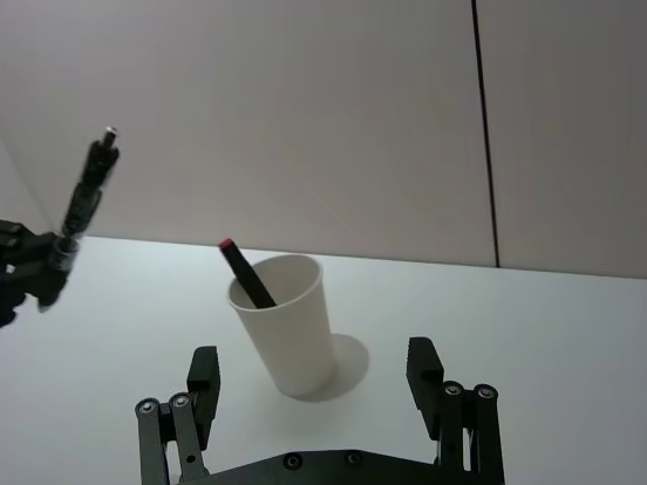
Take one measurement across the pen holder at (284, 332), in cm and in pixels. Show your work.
Real size ~ 13.3 cm
Opposite edges: (271, 257), (292, 396)
Apparent size = sqrt((292 - 271)**2 + (396 - 257)**2) = 141 px
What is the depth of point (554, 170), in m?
0.452
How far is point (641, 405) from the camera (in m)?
0.347
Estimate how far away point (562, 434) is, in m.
0.344
